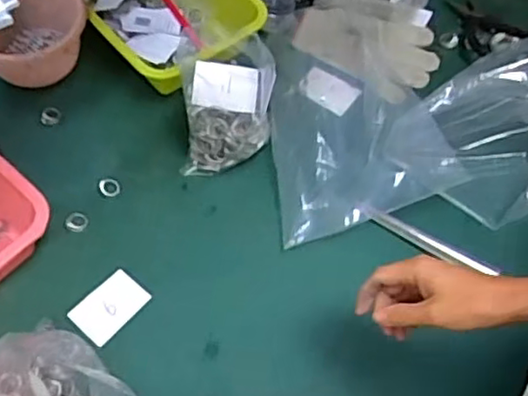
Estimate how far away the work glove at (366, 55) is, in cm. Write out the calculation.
Endpoints: (304, 11), (428, 81)
Actual size ≈ 19.8 cm
Size in the image = √((428 - 304)² + (81 - 11)²) = 142 px
Focal length ≈ 650 px
Depth = focal length · actual size / size in the image = 650 · 19.8 / 142 = 90.6 cm
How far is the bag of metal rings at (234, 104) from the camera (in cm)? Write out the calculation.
Endpoints: (258, 36), (183, 174)
Actual size ≈ 18.6 cm
Size in the image = √((258 - 183)² + (174 - 36)²) = 157 px
Depth = focal length · actual size / size in the image = 650 · 18.6 / 157 = 77.0 cm
